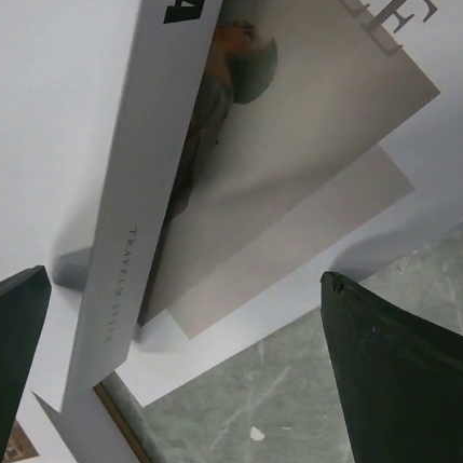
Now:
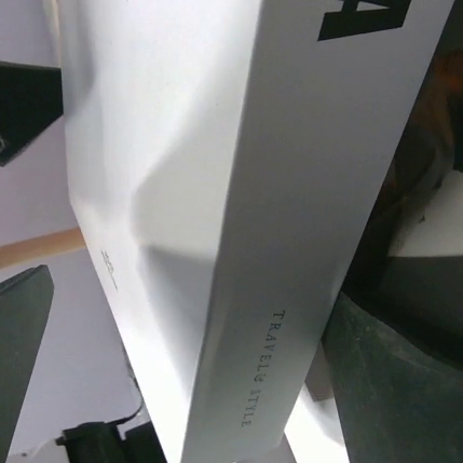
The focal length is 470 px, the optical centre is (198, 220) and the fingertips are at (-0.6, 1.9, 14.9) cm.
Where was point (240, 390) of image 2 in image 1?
[106, 305]
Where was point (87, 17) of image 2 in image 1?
out of view
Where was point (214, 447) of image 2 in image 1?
[83, 371]
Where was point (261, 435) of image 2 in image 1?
[117, 349]
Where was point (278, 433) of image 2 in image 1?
[127, 345]
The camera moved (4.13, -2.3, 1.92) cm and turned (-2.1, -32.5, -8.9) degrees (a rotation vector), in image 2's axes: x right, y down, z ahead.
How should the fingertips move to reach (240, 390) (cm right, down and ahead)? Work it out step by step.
Match in image 1: (106, 305)
Lens distortion: small
Corrected for the turn = (106, 305) rotated by (2.1, 32.5, 8.9) degrees = (369, 296)
Parallax in x = 369 − 240 = 129 px
Pixels from centre = 369 − 198 = 171 px
Depth = (focal length × move right − pixels from centre × move ahead) / parallax = (470 × 4.13 − 171 × 1.92) / 129 = (1941.1 − 328.32) / 129 = 1612.78 / 129 = 12.5 cm
Right of the camera = (x − centre x) × depth / focal length = (240 − 198) × 12.5 / 470 = 1.1 cm
Down from the camera = (y − centre y) × depth / focal length = (390 − 220) × 12.5 / 470 = 4.5 cm
Offset = (right, down, depth) − fingertips = (1.1, 4.5, 12.5) − (-0.6, 1.9, 14.9) = (1.7, 2.6, -2.4) cm
Is that point where the fingertips would close? maybe
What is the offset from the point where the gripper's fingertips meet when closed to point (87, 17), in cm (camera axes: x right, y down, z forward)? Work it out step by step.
Match in image 1: out of view, so can't triangulate
Estimated depth ≈ 16.4 cm
Right of the camera = (x − centre x) × depth / focal length = (87 − 198) × 16.4 / 470 = -3.9 cm
Down from the camera = (y − centre y) × depth / focal length = (17 − 220) × 16.4 / 470 = -7.1 cm
Offset = (right, down, depth) − fingertips = (-3.9, -7.1, 16.4) − (-0.6, 1.9, 14.9) = (-3.3, -9.0, 1.5) cm
Is that point where the fingertips would close? no
